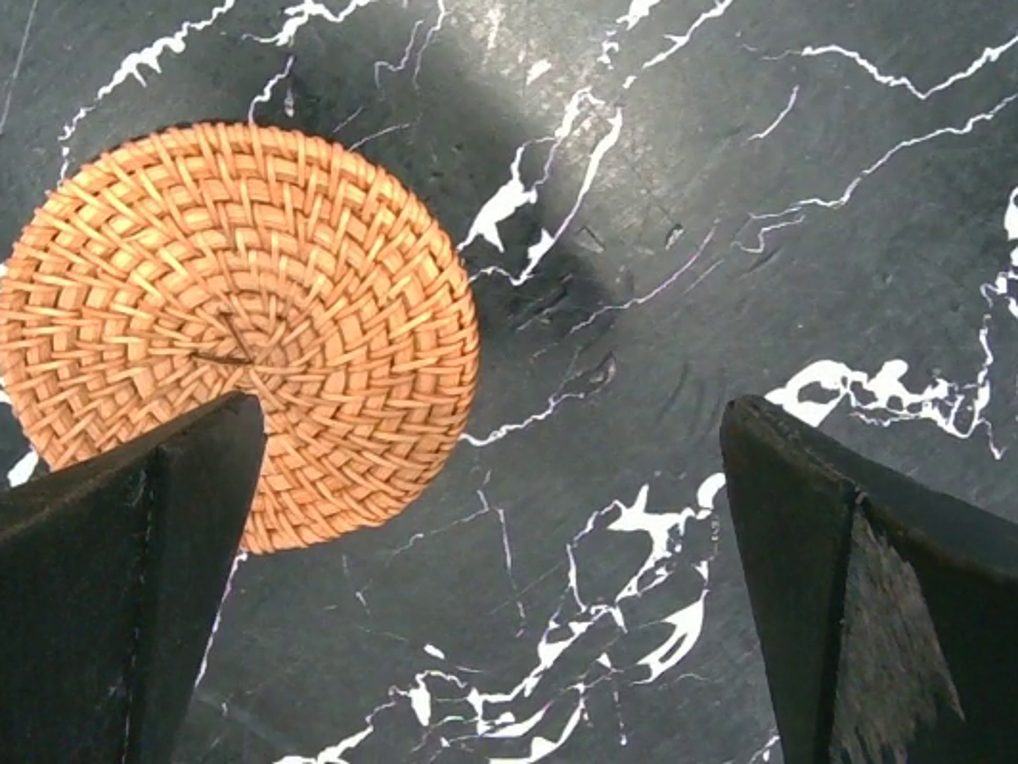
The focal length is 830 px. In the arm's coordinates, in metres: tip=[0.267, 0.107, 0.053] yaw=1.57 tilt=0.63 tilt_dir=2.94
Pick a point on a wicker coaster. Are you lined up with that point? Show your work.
Wicker coaster: at (232, 265)
Where the gripper would land if lowered straight down: (469, 351)
Gap right in the picture ≈ -0.048 m
Gap up in the picture ≈ 0.022 m
Picture right, in the arm's axes = (cos(yaw), sin(yaw)) = (cos(1.57), sin(1.57)) = (0.001, 1.000)
Picture up, in the arm's axes = (-sin(yaw), cos(yaw)) = (-1.000, 0.001)
Move = gap right · picture right + gap up · picture up = -0.048 · (0.001, 1.000) + 0.022 · (-1.000, 0.001) = (-0.022, -0.048) m
Target = tip + move = (0.267, 0.107) + (-0.022, -0.048) = (0.245, 0.059) m
Length of the move = √((-0.022)² + (-0.048)²) = 0.053 m
Lined up (within 0.02 m)? 0.053 ≥ 0.02, so no
